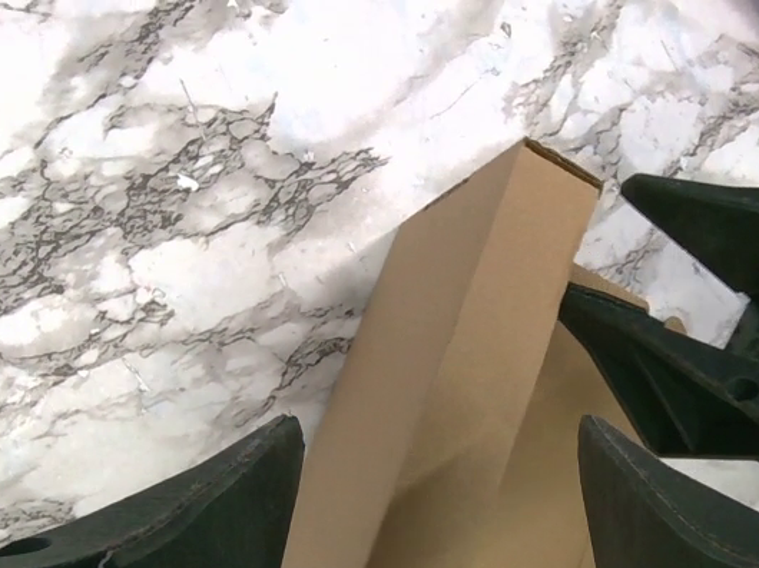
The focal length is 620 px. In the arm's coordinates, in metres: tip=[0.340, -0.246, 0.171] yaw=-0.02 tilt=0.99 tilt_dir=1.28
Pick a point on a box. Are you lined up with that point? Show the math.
Box: pixel (410, 451)
Where the gripper would land, going straight down: (395, 422)
Gap right in the picture ≈ 0.000 m
Gap up in the picture ≈ -0.007 m
Picture right, in the arm's axes = (cos(yaw), sin(yaw)) = (cos(-0.02), sin(-0.02)) = (1.000, -0.020)
Picture up, in the arm's axes = (-sin(yaw), cos(yaw)) = (0.020, 1.000)
Move = gap right · picture right + gap up · picture up = 0.000 · (1.000, -0.020) + (-0.007) · (0.020, 1.000) = (0.000, -0.007) m
New position = tip + move = (0.340, -0.246) + (0.000, -0.007) = (0.340, -0.253) m
Distance to move = √(0.000² + (-0.007)²) = 0.007 m
Lined up (within 0.02 m)? 0.007 < 0.02, so yes
